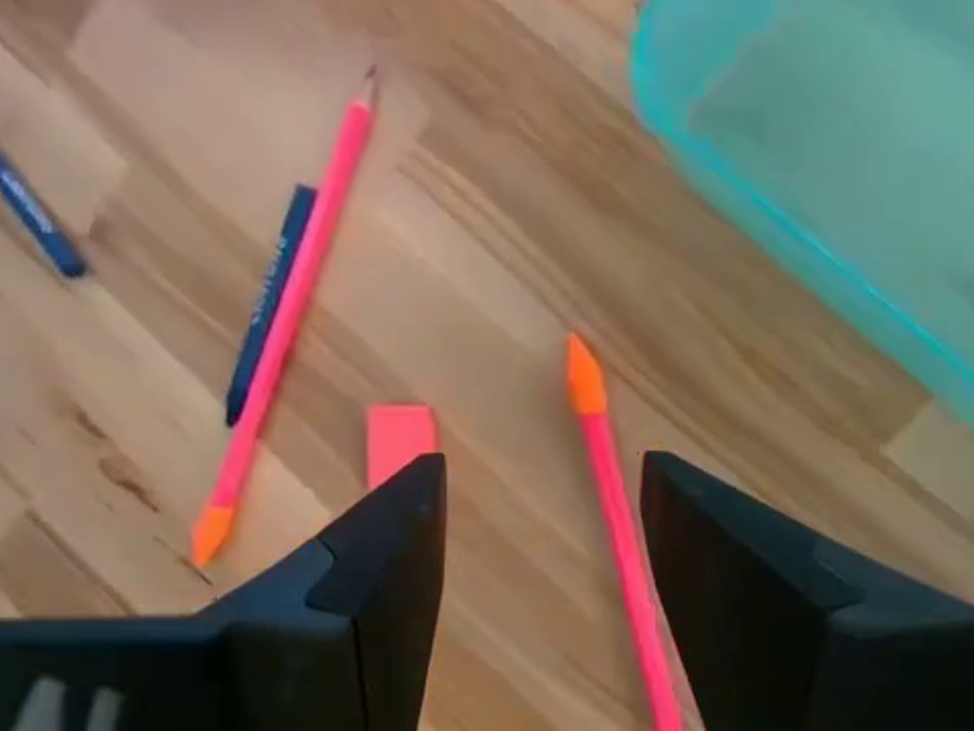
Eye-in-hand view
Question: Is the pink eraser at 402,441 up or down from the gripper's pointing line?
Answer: down

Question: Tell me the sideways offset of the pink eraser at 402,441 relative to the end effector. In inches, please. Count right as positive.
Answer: -1.5

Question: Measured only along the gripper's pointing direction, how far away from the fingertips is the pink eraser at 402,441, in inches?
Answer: 4.1

